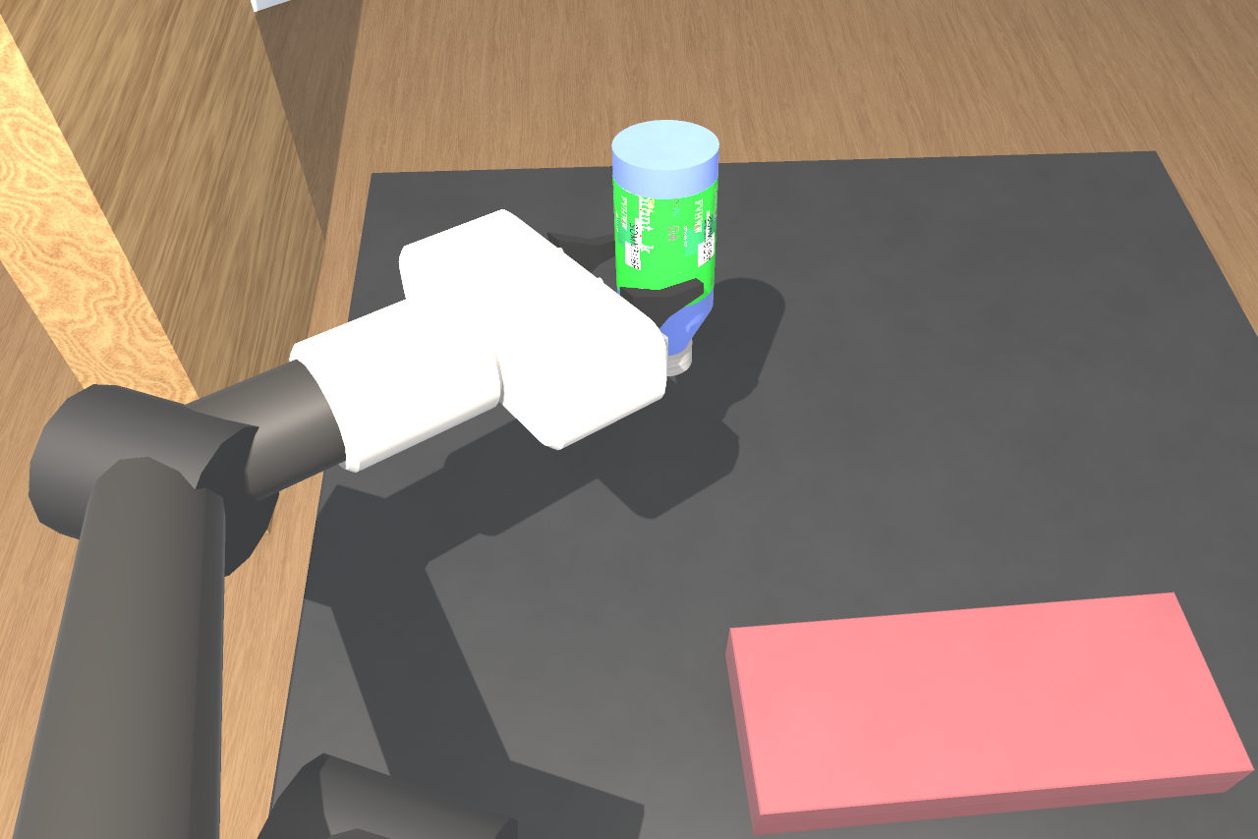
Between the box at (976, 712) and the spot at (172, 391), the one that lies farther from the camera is the spot at (172, 391).
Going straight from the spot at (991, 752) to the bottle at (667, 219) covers 31.6 cm.
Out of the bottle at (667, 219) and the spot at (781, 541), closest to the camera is the bottle at (667, 219).
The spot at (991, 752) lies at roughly 54.0 cm from the camera.
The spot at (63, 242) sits 106.3 cm from the camera.
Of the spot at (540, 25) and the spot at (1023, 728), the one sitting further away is the spot at (540, 25).
